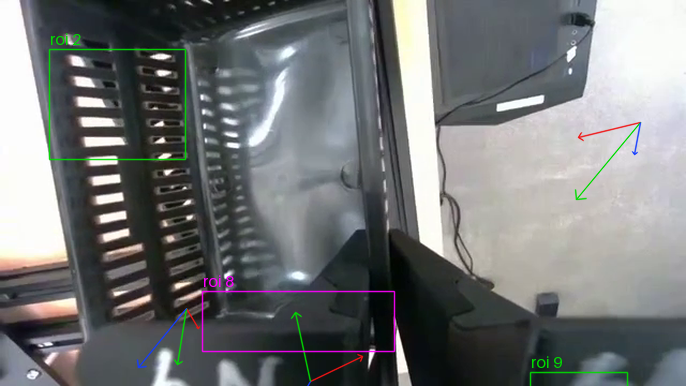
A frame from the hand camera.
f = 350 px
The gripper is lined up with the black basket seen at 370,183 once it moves 0.2 in to the left and 1.1 in up.
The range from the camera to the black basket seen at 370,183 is 3.3 in.
